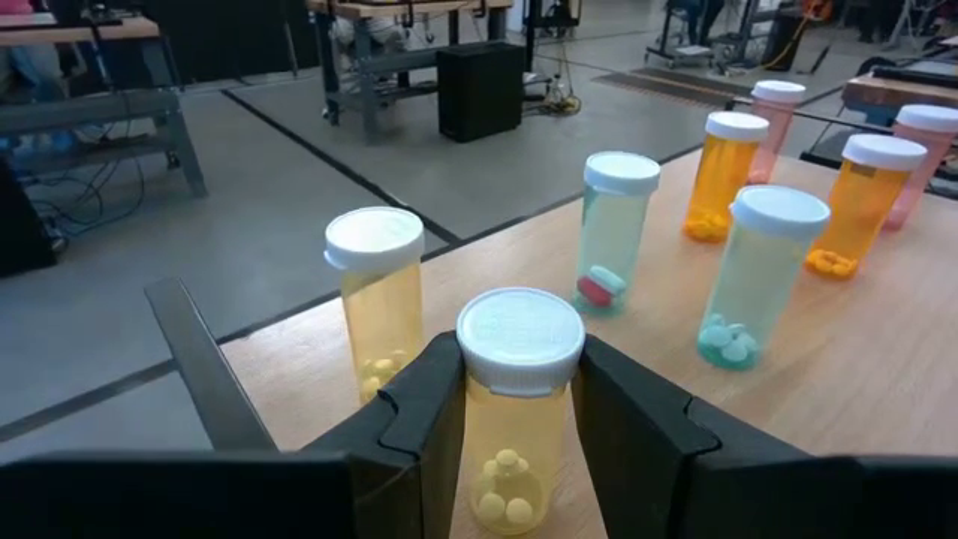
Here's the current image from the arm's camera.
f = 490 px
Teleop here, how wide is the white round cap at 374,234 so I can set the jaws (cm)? Approx. 2.5 cm.
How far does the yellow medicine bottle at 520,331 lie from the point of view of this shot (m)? Approx. 0.101 m.
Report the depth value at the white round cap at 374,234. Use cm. Approx. 12.9 cm.
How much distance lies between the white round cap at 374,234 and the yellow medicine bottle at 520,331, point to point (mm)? Approx. 51 mm.
